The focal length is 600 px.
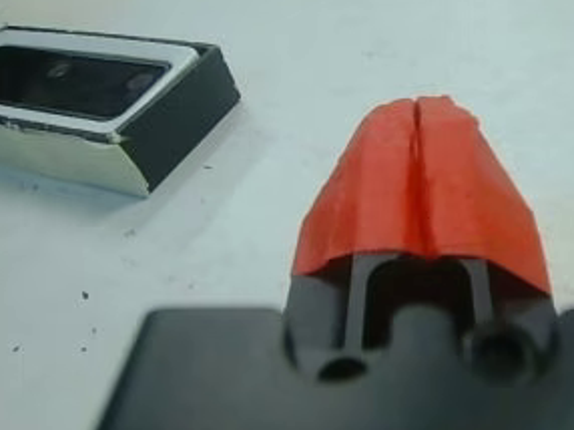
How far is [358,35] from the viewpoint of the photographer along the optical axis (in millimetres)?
219

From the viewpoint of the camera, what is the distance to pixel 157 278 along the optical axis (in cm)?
16.2

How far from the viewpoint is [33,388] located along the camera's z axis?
149 millimetres

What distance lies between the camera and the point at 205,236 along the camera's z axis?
167 mm

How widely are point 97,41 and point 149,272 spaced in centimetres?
9.8

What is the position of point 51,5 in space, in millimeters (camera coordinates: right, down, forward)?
(-116, -106, 324)

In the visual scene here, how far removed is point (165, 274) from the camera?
0.531 feet

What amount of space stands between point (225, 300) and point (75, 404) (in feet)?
0.119

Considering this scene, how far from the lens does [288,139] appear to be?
7.35 inches

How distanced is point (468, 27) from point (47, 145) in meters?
0.141

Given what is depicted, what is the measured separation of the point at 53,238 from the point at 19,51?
84 millimetres

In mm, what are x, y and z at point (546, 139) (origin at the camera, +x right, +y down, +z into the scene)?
(70, -20, 152)

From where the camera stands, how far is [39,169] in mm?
210

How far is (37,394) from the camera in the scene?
14.7cm

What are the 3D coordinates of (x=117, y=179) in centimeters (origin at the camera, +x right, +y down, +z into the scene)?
(-4.8, -1.1, 18.9)

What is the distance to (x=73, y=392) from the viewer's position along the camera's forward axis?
14.5 centimetres
